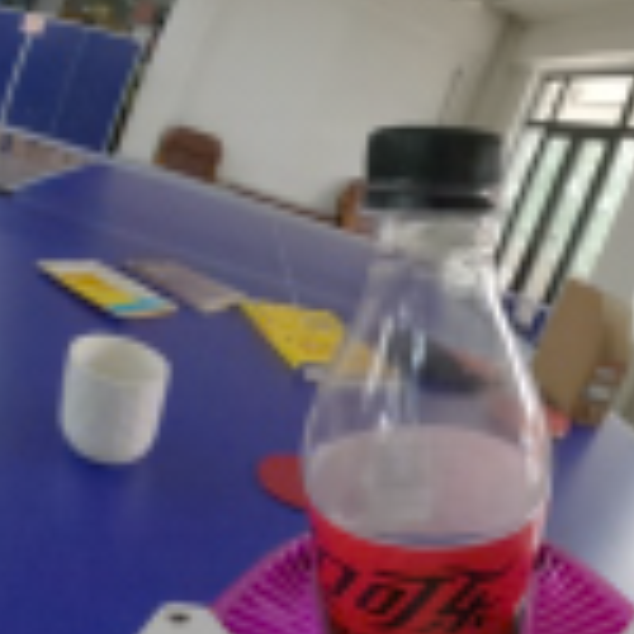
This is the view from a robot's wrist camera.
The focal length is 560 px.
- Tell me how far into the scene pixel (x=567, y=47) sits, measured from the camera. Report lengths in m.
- 4.96 m
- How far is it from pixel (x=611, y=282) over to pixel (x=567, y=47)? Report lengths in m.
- 3.24 m
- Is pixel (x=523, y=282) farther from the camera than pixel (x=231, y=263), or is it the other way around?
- pixel (x=523, y=282)
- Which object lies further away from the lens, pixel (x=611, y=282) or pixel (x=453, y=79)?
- pixel (x=453, y=79)
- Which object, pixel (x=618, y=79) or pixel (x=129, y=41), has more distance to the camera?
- pixel (x=129, y=41)
